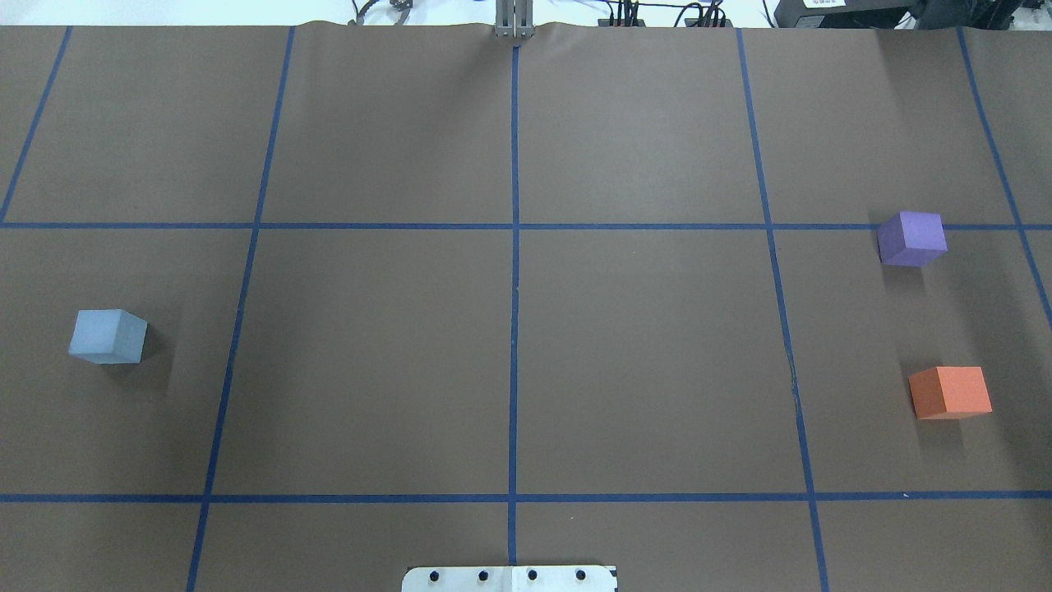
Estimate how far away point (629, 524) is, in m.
0.75
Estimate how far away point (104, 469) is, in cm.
76.3
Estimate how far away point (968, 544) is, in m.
0.75
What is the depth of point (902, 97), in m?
0.99
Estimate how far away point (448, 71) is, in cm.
101.0
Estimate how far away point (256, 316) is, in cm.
84.4
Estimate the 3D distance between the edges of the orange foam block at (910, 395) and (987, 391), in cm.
8.5
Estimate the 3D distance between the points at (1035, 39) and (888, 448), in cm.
83.8
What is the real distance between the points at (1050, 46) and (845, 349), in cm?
74.0
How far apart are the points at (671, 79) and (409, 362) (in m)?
0.66
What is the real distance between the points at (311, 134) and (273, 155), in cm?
7.0
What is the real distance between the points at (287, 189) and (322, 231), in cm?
9.9
